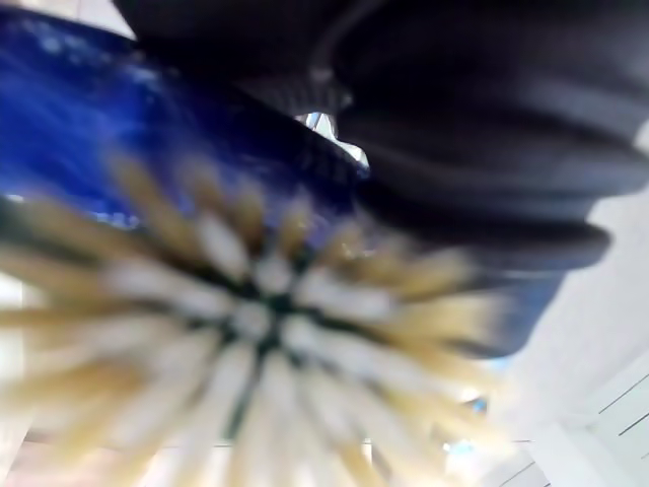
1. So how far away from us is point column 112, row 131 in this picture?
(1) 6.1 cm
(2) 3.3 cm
(1) 6.1 cm
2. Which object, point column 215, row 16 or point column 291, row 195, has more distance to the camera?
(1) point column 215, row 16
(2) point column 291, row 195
(2) point column 291, row 195
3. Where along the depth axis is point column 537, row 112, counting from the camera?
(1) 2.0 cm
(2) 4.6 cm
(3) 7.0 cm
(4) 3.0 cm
(3) 7.0 cm
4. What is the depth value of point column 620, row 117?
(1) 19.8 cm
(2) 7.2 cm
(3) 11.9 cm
(2) 7.2 cm
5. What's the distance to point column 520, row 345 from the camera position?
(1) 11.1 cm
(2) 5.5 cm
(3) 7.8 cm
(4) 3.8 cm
(1) 11.1 cm
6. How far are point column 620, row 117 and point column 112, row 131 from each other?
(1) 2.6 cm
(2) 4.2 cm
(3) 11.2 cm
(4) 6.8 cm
(3) 11.2 cm
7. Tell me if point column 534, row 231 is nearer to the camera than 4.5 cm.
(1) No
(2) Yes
(1) No
